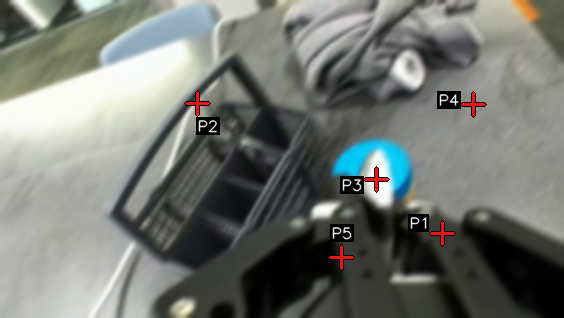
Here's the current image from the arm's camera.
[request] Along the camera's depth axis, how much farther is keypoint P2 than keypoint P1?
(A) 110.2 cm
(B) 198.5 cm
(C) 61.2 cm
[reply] (C) 61.2 cm
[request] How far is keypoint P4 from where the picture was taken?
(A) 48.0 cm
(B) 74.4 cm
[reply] (A) 48.0 cm
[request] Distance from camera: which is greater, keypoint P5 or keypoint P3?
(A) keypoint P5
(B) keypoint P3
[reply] (B) keypoint P3
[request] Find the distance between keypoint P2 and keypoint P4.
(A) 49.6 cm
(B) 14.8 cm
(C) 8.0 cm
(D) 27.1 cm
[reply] (A) 49.6 cm
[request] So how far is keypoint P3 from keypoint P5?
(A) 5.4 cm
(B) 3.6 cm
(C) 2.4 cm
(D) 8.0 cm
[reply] (A) 5.4 cm
